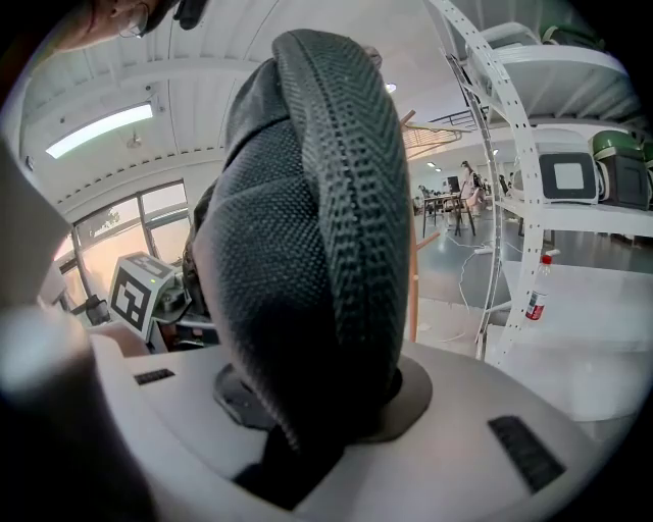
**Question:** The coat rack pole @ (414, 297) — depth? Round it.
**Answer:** 53 centimetres

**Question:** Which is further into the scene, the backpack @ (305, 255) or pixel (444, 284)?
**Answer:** Pixel (444, 284)

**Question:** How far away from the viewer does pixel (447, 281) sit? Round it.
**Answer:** 122 centimetres

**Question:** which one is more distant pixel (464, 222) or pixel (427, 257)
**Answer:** Pixel (464, 222)

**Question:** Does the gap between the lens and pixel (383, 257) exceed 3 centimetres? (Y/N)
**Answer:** Y

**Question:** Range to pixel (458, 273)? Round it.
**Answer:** 127 centimetres

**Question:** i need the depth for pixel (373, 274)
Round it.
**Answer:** 5 centimetres

